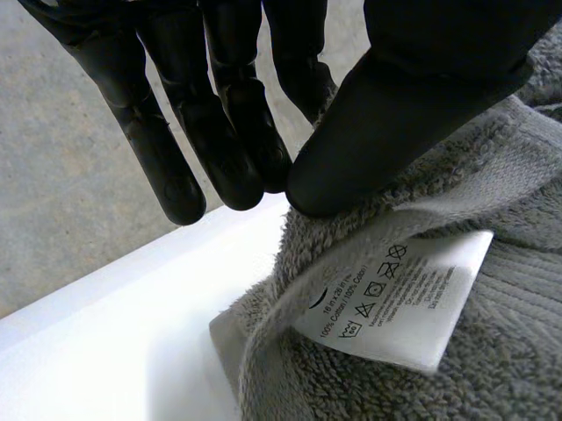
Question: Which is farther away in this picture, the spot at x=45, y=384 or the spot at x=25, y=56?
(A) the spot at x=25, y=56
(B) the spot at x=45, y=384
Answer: (A) the spot at x=25, y=56

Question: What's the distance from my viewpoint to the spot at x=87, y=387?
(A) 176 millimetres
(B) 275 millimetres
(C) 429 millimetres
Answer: (B) 275 millimetres

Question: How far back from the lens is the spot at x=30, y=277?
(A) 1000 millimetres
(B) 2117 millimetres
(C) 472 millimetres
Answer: (C) 472 millimetres

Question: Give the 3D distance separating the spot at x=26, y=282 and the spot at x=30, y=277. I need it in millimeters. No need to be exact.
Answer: 8 millimetres

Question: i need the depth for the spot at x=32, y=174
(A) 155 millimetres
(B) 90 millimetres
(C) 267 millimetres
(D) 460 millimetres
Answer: (D) 460 millimetres

